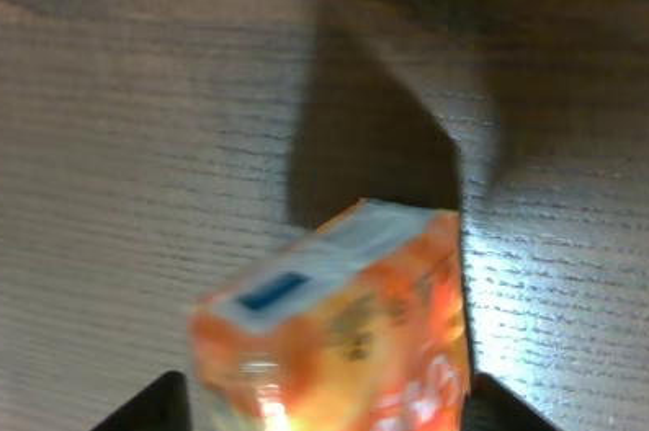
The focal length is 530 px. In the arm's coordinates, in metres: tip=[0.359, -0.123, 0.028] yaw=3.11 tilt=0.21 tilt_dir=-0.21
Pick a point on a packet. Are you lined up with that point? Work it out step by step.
Packet: at (329, 333)
Where the gripper would land: (315, 401)
Gap right in the picture ≈ 0.003 m
Gap up in the picture ≈ 0.018 m
Picture right, in the arm's axes = (cos(yaw), sin(yaw)) = (cos(3.11), sin(3.11)) = (-1.000, 0.032)
Picture up, in the arm's axes = (-sin(yaw), cos(yaw)) = (-0.032, -1.000)
Move = gap right × picture right + gap up × picture up = 0.003 × (-1.000, 0.032) + 0.018 × (-0.032, -1.000) = (-0.004, -0.018) m
Target = tip + move = (0.359, -0.123) + (-0.004, -0.018) = (0.355, -0.141) m
Length of the move = √((-0.004)² + (-0.018)²) = 0.018 m
Lined up (within 0.02 m)? 0.018 < 0.02, so yes
